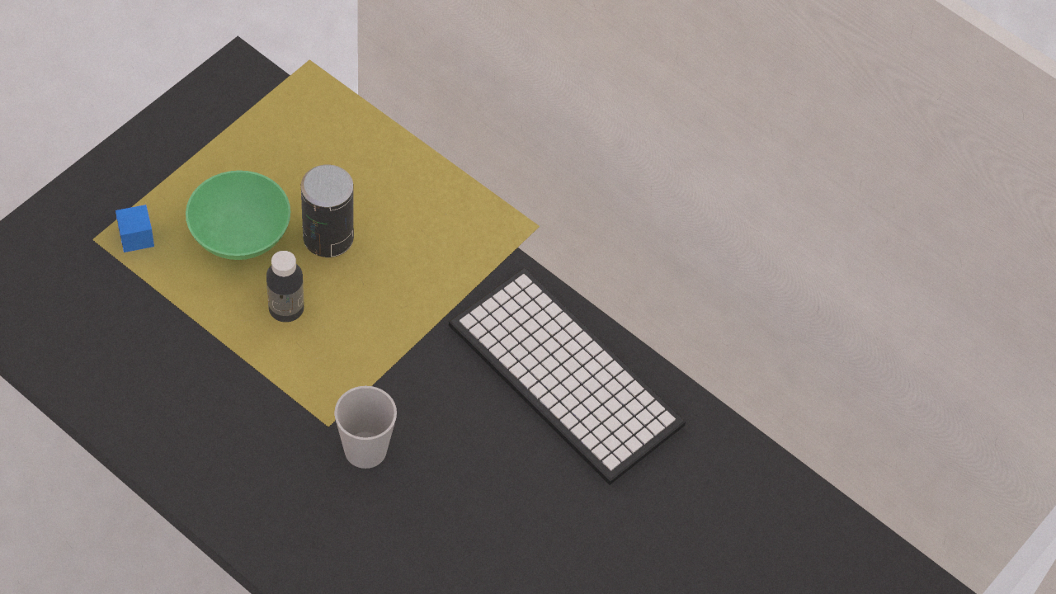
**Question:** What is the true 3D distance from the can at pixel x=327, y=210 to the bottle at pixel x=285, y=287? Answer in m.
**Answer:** About 0.1 m.

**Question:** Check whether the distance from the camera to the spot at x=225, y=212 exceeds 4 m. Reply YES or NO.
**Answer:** NO.

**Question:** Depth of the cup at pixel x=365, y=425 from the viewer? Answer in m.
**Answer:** About 2.6 m.

